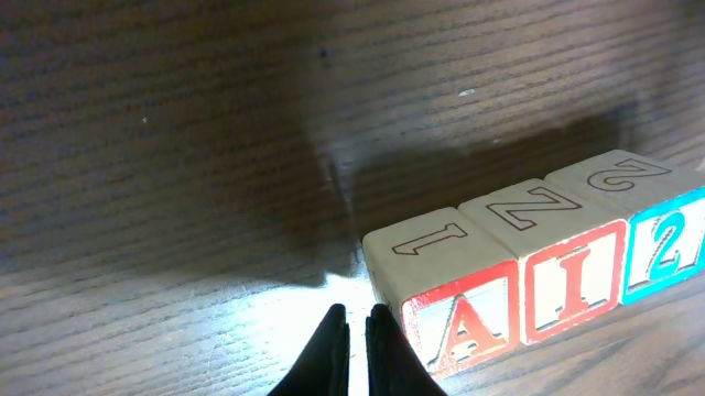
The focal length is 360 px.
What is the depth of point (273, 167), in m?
0.09
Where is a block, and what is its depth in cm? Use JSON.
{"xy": [650, 191], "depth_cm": 9.1}
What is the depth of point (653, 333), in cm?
16.2
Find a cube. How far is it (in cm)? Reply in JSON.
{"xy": [444, 271], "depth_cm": 8.2}
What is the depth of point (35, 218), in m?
0.08
